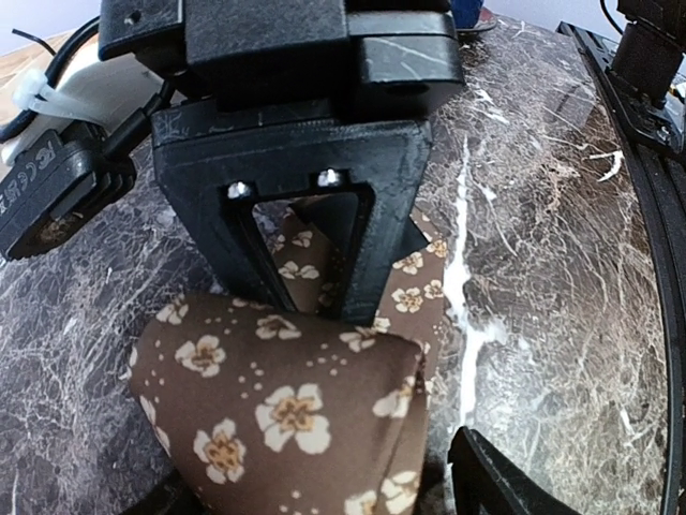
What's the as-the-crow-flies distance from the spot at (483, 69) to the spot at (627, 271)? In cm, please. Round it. 20
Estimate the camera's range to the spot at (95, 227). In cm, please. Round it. 16
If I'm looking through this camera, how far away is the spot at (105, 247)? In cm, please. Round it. 15
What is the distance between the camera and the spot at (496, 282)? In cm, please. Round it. 14
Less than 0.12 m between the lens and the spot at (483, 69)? No.
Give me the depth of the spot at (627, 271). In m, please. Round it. 0.14
